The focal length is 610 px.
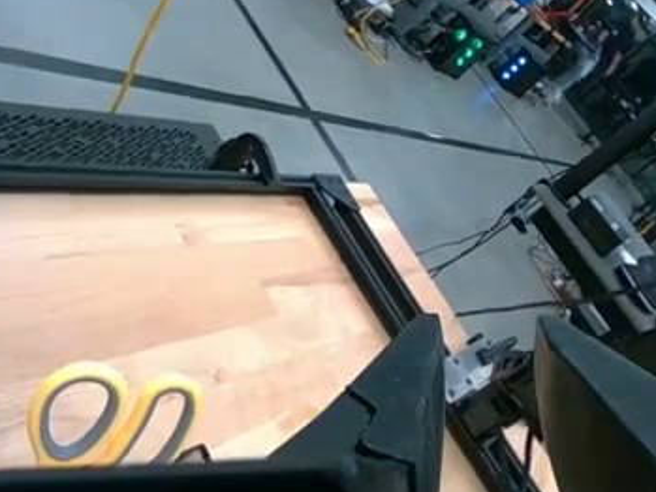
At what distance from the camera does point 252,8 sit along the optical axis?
3.336 meters

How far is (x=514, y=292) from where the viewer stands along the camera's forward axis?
316.6 centimetres

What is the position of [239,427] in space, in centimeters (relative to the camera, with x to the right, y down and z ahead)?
(-7.1, 15.2, 53.6)

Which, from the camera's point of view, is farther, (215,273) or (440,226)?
(440,226)

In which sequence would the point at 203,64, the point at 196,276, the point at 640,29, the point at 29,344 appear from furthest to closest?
1. the point at 640,29
2. the point at 203,64
3. the point at 196,276
4. the point at 29,344

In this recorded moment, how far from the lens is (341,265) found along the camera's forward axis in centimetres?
78.2

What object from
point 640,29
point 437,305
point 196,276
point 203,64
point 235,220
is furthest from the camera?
point 640,29

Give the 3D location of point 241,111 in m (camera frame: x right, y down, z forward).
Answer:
(-0.354, -0.571, 2.662)

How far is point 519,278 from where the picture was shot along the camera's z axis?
131.00 inches

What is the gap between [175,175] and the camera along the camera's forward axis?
2.157 ft

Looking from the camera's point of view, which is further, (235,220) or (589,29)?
(589,29)

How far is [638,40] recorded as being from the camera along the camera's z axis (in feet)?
14.220

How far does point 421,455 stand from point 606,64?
516.7cm

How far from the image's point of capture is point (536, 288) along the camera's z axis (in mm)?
3410

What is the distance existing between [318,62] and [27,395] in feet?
10.613

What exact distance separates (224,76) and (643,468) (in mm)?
2821

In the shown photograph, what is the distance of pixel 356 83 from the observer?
3.641 meters

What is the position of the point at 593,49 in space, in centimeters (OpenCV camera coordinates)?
(210.2, -157.1, 452.7)

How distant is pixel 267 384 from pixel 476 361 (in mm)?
328

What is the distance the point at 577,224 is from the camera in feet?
3.685

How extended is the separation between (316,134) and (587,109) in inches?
109.65

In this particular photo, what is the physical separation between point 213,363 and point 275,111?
238.2 cm

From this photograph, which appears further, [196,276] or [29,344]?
[196,276]
